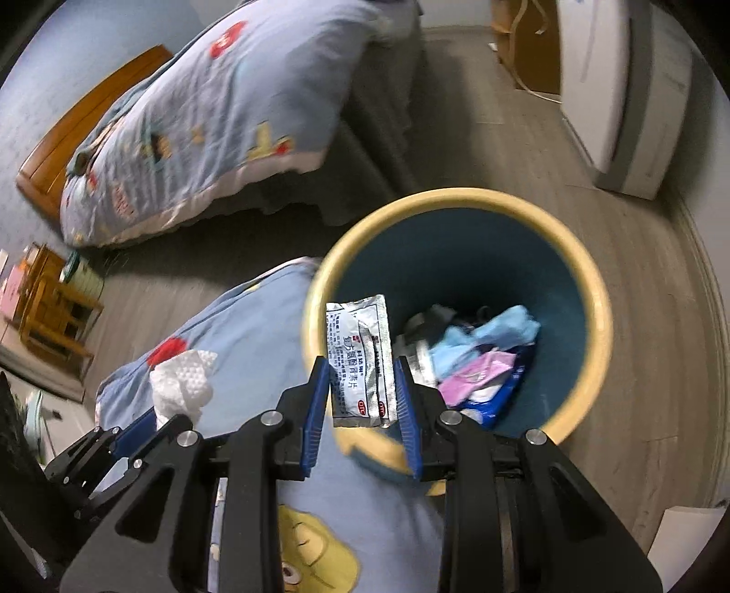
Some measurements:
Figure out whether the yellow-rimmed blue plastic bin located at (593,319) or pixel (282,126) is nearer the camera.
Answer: The yellow-rimmed blue plastic bin located at (593,319)
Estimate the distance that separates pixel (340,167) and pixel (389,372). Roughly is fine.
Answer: 361 mm
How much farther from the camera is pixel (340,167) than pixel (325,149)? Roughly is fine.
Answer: 134 mm
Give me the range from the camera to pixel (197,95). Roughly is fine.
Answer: 303 mm
